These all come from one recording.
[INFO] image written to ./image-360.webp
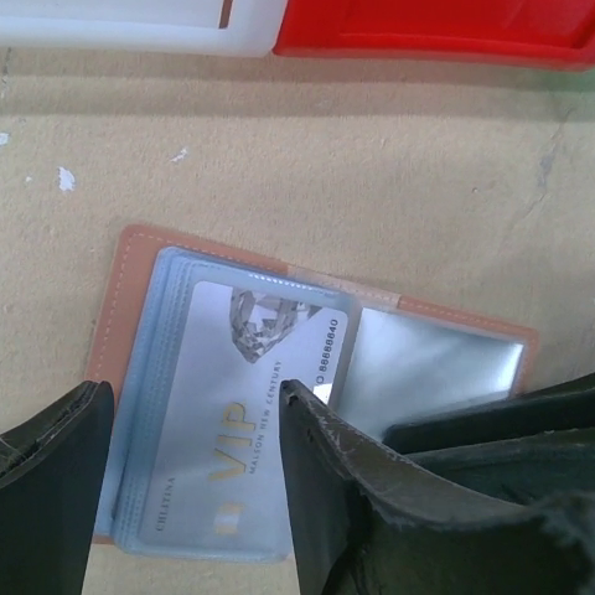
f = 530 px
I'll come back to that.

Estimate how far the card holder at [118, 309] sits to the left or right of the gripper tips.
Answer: Best guess: 2.5 cm to the left.
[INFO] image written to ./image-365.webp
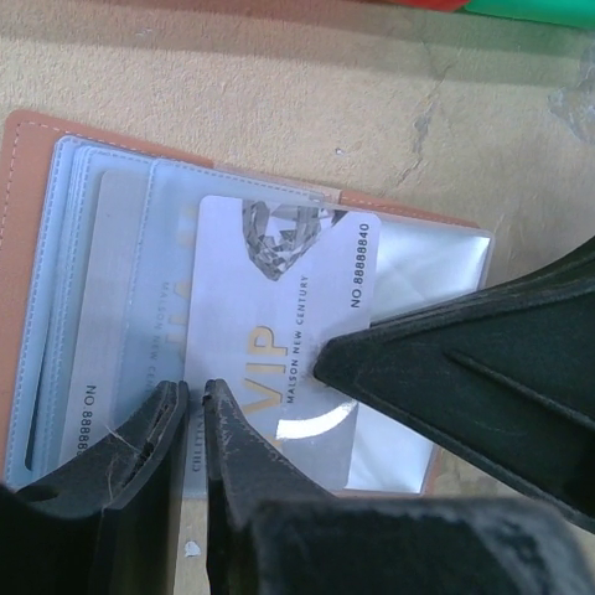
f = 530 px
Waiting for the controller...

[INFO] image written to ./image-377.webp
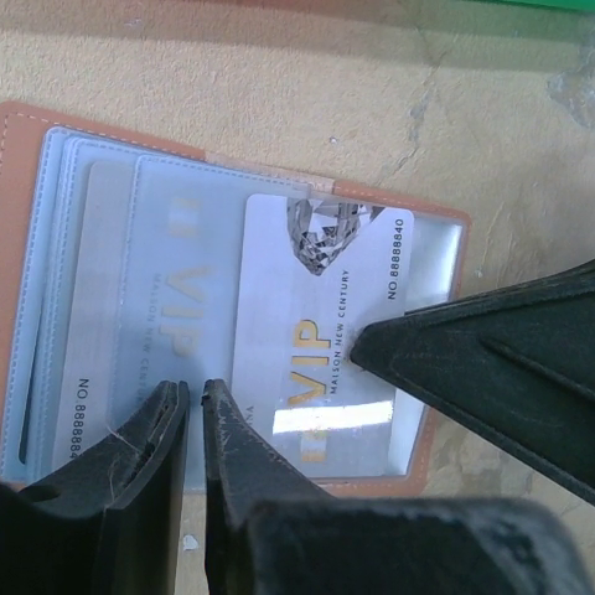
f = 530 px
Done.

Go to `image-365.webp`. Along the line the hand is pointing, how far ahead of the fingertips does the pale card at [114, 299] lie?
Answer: Looks like 1.7 cm.
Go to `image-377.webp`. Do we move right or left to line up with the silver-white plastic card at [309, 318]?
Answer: Right, no doubt.
